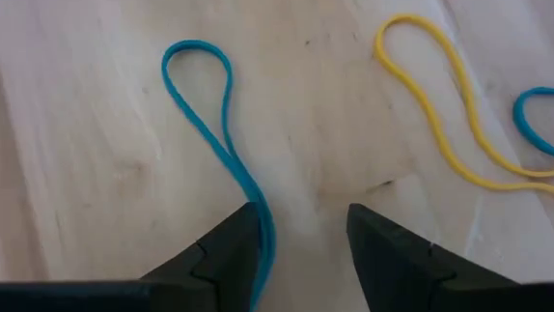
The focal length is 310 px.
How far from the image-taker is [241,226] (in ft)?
0.278

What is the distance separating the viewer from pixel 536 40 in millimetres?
137

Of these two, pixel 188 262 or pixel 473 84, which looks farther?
pixel 473 84

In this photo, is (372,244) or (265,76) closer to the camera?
(372,244)

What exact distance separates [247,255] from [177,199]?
4.0 cm

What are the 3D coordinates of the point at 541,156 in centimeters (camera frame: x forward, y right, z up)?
(12.6, 10.8, 0.0)

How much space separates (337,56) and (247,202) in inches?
2.70

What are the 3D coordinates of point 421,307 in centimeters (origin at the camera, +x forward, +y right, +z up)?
(6.3, 2.9, -3.1)

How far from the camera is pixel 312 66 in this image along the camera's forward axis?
0.408 ft

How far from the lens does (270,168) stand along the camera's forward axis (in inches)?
4.53

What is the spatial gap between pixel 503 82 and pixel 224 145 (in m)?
0.119

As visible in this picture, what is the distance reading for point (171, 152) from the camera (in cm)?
11.2

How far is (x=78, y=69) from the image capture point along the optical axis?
0.368ft

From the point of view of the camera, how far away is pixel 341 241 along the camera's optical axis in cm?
11.3

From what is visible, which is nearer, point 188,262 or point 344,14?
point 188,262

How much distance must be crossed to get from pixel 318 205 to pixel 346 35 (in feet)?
0.230

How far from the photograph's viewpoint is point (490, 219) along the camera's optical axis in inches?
4.73
